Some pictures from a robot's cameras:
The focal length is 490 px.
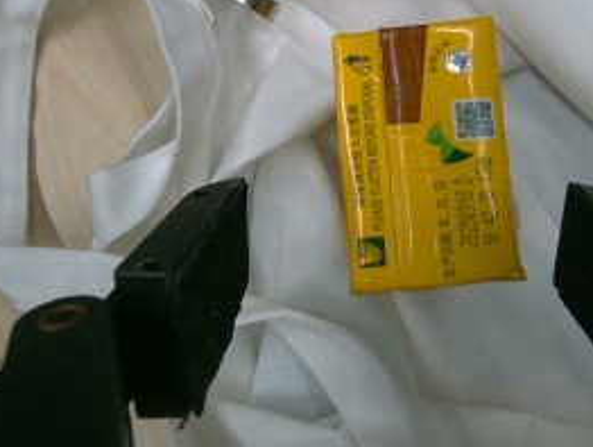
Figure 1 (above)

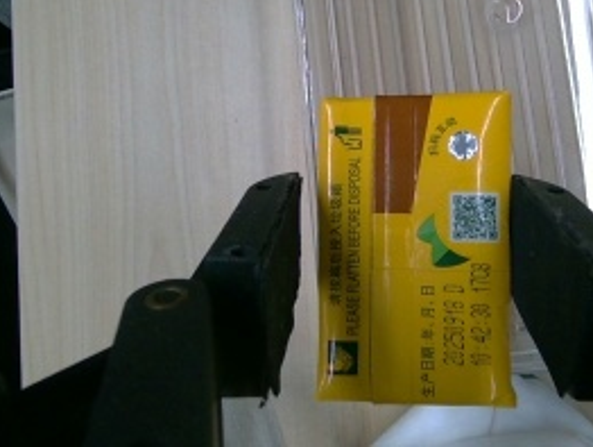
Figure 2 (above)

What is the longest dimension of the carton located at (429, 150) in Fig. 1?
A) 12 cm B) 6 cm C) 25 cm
B

